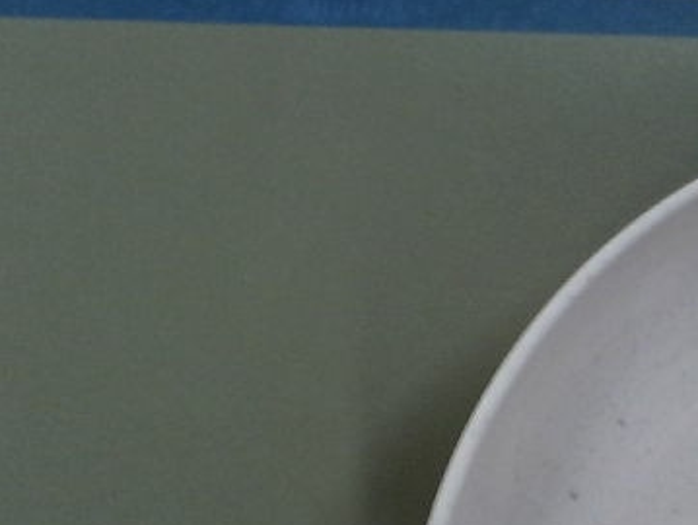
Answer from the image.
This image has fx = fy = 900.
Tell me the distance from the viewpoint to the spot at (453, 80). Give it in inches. Approximately 7.4 inches.
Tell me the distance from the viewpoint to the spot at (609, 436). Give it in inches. Approximately 6.8 inches.
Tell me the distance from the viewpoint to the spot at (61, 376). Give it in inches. Approximately 6.7 inches.
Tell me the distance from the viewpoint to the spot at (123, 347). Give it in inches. Approximately 6.8 inches.
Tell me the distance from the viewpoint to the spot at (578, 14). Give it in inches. Approximately 7.6 inches.
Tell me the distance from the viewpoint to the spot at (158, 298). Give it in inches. Approximately 6.9 inches.
